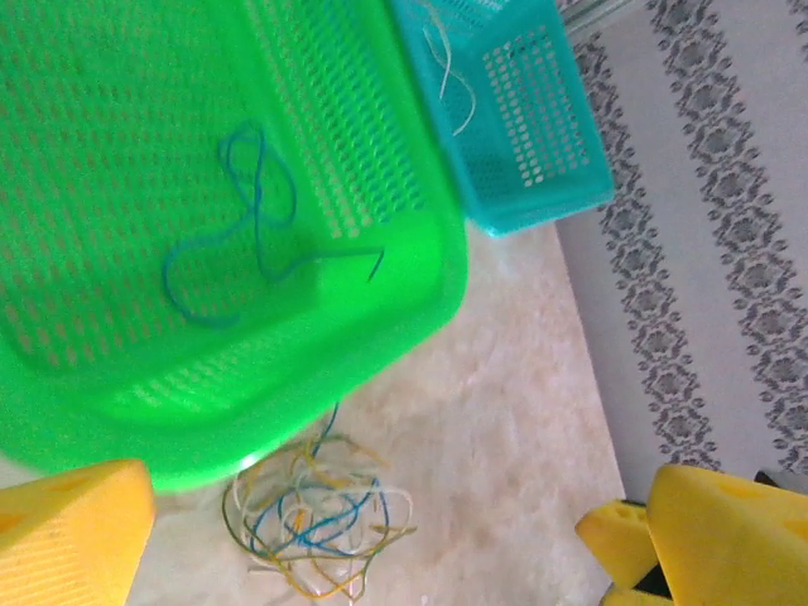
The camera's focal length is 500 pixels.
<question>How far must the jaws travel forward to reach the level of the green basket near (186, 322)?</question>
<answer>roughly 156 mm</answer>
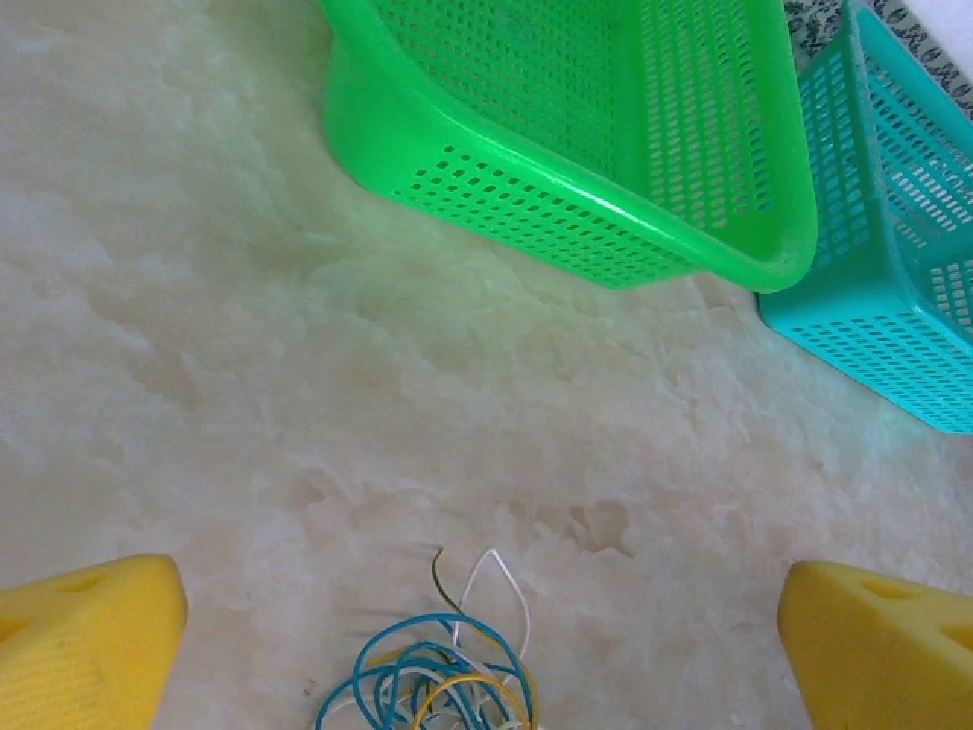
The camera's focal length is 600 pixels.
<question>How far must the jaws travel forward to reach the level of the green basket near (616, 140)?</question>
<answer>roughly 345 mm</answer>
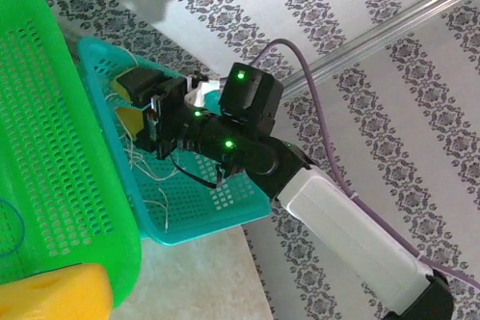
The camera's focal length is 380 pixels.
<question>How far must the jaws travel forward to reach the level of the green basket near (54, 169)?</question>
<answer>roughly 259 mm</answer>
